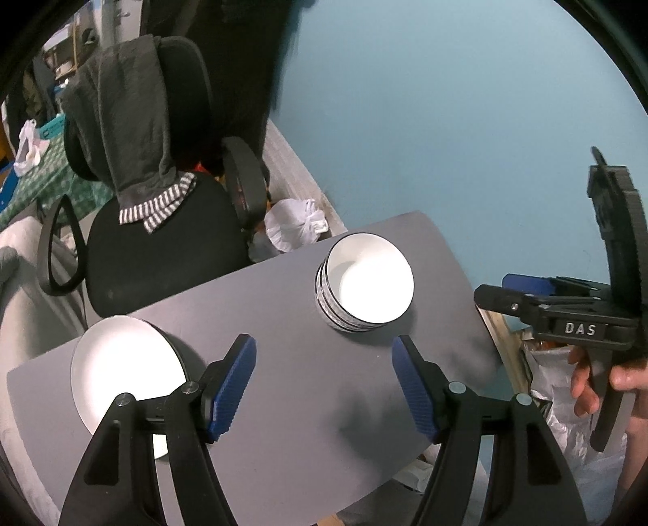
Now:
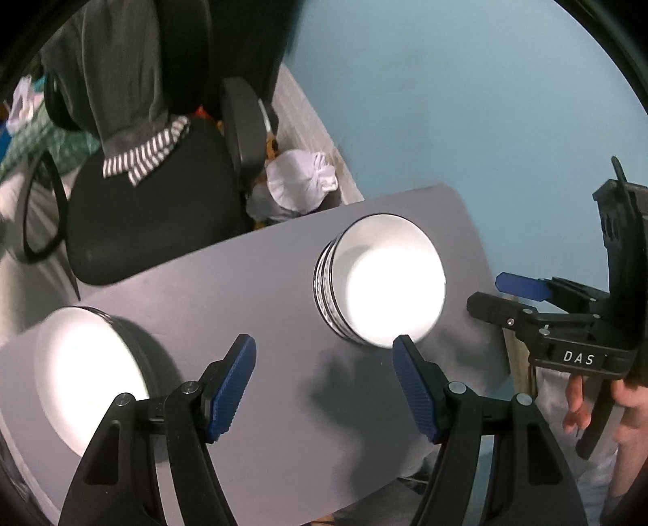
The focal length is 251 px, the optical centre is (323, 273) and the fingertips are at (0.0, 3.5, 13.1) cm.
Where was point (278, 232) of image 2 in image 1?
[279, 261]
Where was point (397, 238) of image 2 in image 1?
[374, 252]
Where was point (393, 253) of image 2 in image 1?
[372, 264]
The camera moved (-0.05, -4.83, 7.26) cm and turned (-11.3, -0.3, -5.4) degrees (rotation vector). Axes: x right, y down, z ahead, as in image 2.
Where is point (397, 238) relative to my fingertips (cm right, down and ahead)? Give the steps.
In image 1: (374, 252)
Lens distortion: small
Without the rotation = (374, 252) rotated by (11.3, 0.3, 5.4) degrees = (381, 206)
Disparity in y = 206 − 238 = -32 px
Pixels from centre = 206 − 273 = -67 px
Depth = (focal length × move down − pixels from centre × move ahead) / disparity = (251 × (-4.83) − (-67) × 7.26) / (-32) = (-1212.33 − (-486.42)) / (-32) = -725.91 / (-32) = 22.7 cm
Right of the camera ≈ 7.0 cm
Down from the camera ≈ -3.3 cm
Offset = (right, down, depth) − fingertips = (7.0, -3.3, 22.7) − (0.0, 3.5, 13.1) = (7.0, -6.8, 9.6) cm
Between the fingers? no
